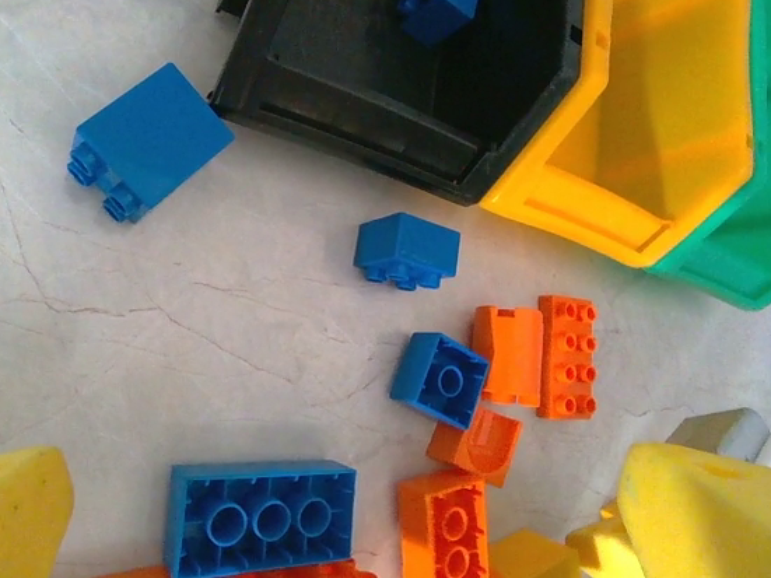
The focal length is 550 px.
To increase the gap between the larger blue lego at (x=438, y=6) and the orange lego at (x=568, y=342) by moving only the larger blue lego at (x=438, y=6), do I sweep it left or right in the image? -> left
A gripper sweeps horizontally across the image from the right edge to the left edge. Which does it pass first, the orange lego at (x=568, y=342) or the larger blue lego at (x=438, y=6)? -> the orange lego
